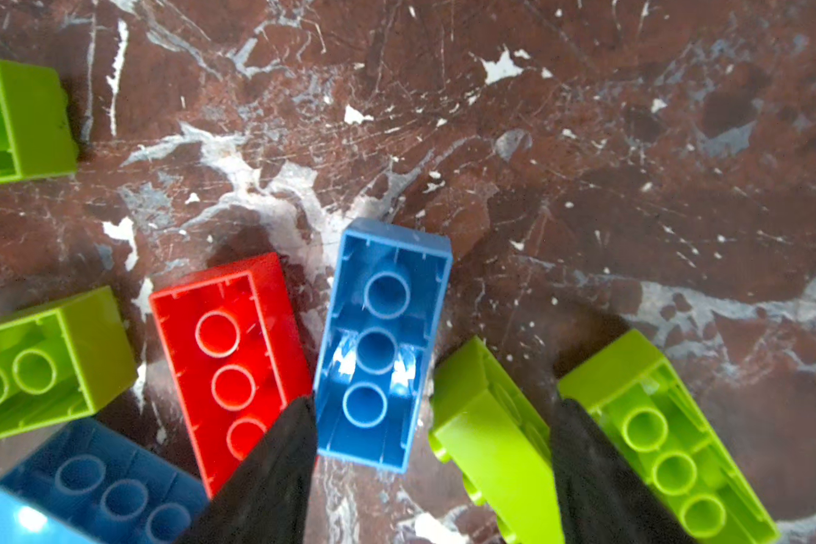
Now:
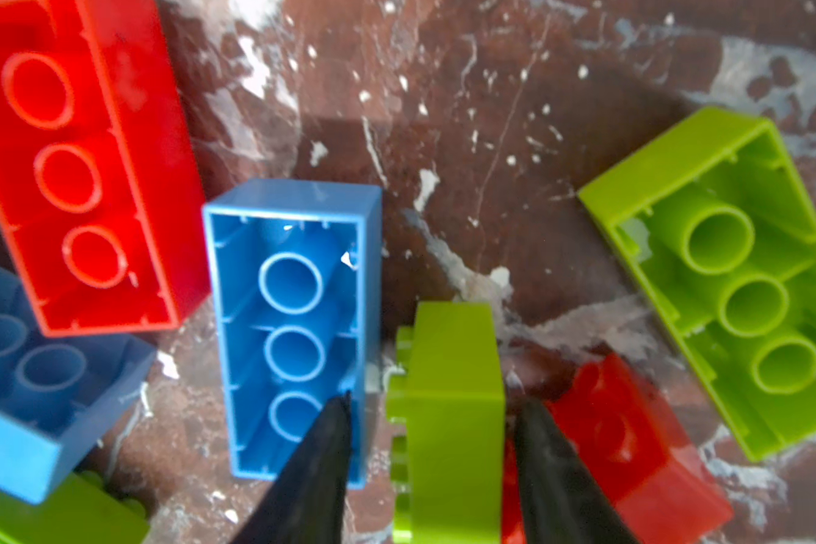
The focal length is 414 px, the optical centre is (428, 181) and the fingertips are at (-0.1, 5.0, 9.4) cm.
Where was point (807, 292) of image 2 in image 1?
[710, 462]
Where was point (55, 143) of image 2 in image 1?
[226, 365]
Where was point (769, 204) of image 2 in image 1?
[674, 405]
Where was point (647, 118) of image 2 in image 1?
[598, 330]
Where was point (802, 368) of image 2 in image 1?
[713, 518]
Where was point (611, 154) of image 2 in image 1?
[576, 354]
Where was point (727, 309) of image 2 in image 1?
[657, 475]
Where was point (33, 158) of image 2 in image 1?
[211, 377]
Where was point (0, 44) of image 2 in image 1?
[196, 308]
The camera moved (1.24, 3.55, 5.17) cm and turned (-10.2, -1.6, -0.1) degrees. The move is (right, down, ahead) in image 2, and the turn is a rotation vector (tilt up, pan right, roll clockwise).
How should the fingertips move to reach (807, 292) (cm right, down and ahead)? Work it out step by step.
In image 1: (710, 462)
Lens distortion: small
Without the rotation = (710, 462) rotated by (10.2, 1.6, 0.1) degrees = (699, 369)
Disparity in x = 699 - 807 = -108 px
Pixels from centre = 699 - 428 = 271 px
Depth = (focal length * move right - pixels from centre * move ahead) / disparity = (414 * 1.24 - 271 * 5.17) / (-108) = (513.36 - 1401.07) / (-108) = -887.71 / (-108) = 8.2 cm
Right of the camera = (x - centre x) * depth / focal length = (807 - 428) * 8.2 / 414 = 7.5 cm
Down from the camera = (y - centre y) * depth / focal length = (292 - 181) * 8.2 / 414 = 2.2 cm
From the fingertips = (right, down, depth) - fingertips = (7.5, 2.2, 8.2) - (-0.1, 5.0, 9.4) = (7.6, -2.8, -1.2) cm
Would closing now pinch that exact spot? no
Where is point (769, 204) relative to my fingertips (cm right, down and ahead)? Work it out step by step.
In image 1: (674, 405)
Lens distortion: small, but non-square pixels can throw off triangulation
Depth ~ 8.1 cm
Right of the camera = (x - centre x) * depth / focal length = (769 - 428) * 8.1 / 414 = 6.7 cm
Down from the camera = (y - centre y) * depth / focal length = (204 - 181) * 8.1 / 414 = 0.4 cm
From the fingertips = (right, down, depth) - fingertips = (6.7, 0.4, 8.1) - (-0.1, 5.0, 9.4) = (6.8, -4.6, -1.3) cm
Would closing now pinch that exact spot? no
